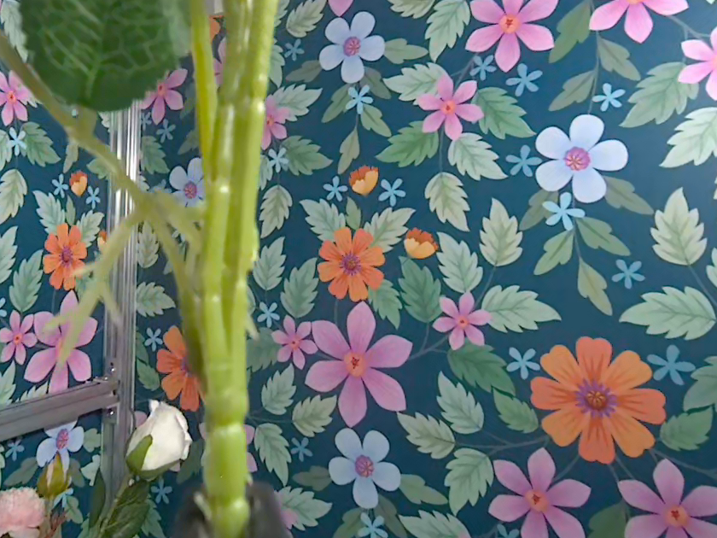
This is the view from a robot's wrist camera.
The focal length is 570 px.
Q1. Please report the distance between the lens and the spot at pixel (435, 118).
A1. 732 millimeters

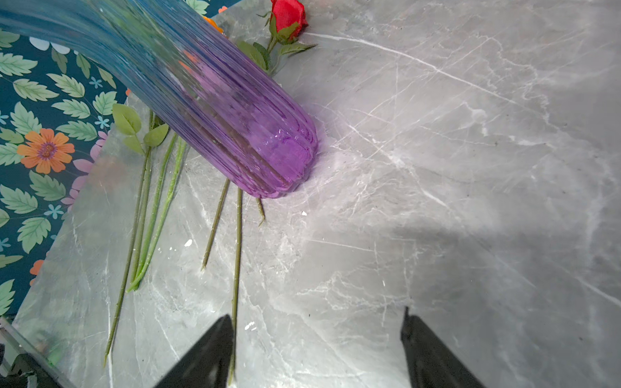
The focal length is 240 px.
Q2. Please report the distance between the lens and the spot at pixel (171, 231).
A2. 347 millimeters

